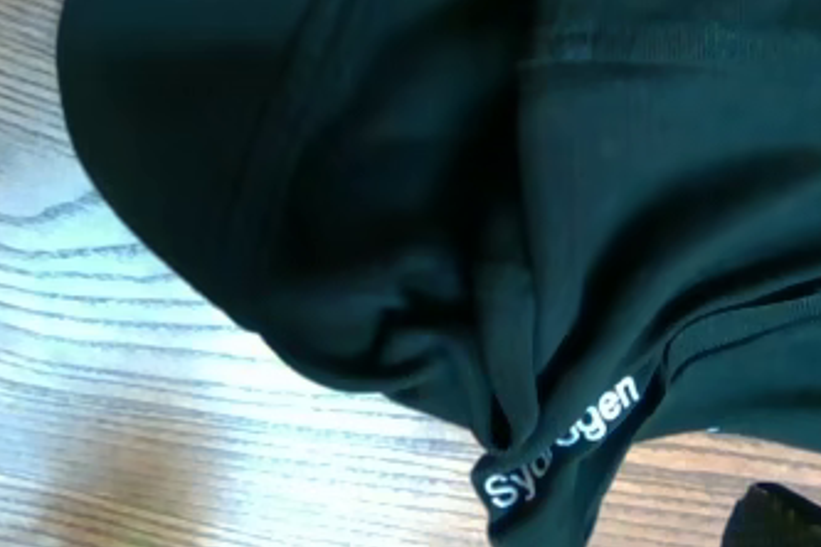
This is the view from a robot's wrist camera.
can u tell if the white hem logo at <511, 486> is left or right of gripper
Right
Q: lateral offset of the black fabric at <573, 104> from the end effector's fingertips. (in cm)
5.1cm to the right
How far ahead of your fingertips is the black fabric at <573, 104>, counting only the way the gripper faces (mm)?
106mm
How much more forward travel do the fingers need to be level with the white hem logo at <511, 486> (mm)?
90mm
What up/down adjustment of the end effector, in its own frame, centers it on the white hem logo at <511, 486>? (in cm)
8.2cm down
